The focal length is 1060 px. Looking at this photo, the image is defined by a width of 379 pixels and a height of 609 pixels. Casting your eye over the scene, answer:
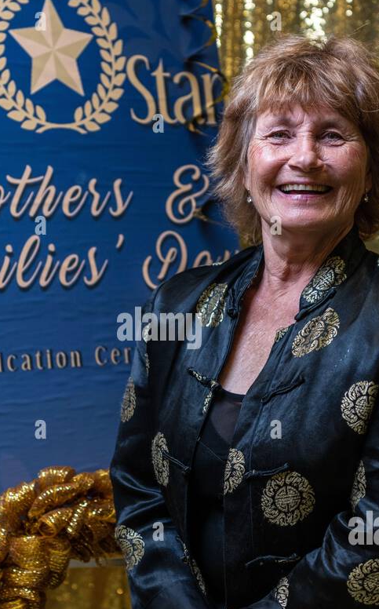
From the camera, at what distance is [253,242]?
1.80m

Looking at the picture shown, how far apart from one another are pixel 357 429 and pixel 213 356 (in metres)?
0.27

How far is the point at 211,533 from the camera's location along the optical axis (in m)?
1.51

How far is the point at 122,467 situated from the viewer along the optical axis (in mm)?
1670

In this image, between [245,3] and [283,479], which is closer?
[283,479]

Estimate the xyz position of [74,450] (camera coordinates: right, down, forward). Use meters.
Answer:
(-0.22, 0.29, 2.05)

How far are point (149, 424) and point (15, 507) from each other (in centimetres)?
41

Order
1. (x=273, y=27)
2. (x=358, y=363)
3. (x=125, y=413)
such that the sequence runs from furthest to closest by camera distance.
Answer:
1. (x=273, y=27)
2. (x=125, y=413)
3. (x=358, y=363)

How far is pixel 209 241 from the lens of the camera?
220cm

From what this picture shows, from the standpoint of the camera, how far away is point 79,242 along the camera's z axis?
2087 mm

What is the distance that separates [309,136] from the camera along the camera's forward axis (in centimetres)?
152

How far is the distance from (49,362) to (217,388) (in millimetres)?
603

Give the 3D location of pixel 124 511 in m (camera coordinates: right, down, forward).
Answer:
(-0.10, 0.33, 1.65)

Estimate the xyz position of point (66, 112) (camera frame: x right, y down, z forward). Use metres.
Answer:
(-0.24, -0.37, 2.09)

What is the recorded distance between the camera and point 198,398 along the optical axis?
5.08 ft

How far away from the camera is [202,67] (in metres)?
2.22

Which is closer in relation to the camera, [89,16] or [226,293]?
[226,293]

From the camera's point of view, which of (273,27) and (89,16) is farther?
(273,27)

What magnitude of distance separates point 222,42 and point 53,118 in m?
0.61

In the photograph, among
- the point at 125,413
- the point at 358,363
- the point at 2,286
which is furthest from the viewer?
the point at 2,286

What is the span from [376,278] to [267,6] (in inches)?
49.0

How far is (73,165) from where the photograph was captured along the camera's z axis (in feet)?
6.87

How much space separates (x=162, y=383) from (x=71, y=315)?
1.58 ft
